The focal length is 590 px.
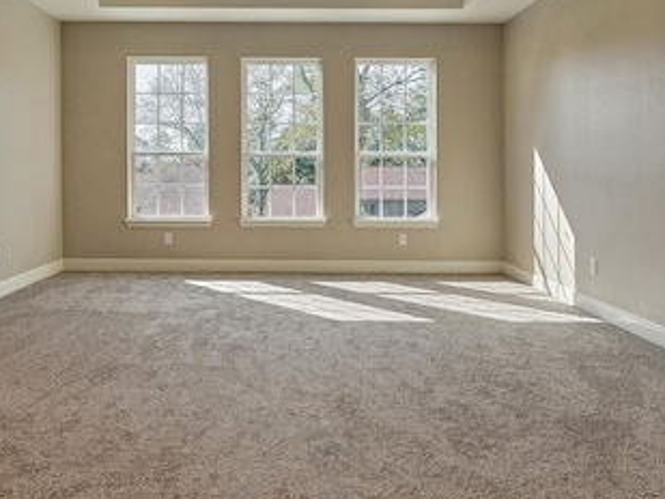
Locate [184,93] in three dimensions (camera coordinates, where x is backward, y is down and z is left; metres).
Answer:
(-6.21, -1.73, 1.65)

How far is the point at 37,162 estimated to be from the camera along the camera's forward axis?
553 centimetres

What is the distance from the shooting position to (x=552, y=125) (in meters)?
5.26

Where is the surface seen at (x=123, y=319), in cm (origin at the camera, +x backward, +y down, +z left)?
(-425, 48, 152)

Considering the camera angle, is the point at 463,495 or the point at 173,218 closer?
the point at 463,495

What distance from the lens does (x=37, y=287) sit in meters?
5.33

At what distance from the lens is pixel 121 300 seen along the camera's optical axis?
4.88 metres

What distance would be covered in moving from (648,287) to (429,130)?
9.94 feet

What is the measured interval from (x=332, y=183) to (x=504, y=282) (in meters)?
2.01

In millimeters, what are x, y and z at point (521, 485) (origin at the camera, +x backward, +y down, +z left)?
(-2145, 768, -621)

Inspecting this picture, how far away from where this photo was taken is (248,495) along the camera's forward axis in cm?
201

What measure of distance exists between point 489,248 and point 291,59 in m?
2.98

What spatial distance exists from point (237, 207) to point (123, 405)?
3.83 metres

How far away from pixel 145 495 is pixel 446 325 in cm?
270

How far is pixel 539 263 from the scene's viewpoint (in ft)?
18.8

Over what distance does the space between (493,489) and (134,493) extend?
1179mm

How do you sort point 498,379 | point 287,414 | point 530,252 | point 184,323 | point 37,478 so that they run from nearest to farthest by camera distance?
1. point 37,478
2. point 287,414
3. point 498,379
4. point 184,323
5. point 530,252

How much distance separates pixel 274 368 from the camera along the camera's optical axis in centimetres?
327

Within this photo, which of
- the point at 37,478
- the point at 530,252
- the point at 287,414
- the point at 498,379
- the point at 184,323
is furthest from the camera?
the point at 530,252

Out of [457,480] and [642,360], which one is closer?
[457,480]

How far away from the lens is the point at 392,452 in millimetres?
2345

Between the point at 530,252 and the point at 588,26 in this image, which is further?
the point at 530,252

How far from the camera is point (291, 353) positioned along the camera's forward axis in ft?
11.6
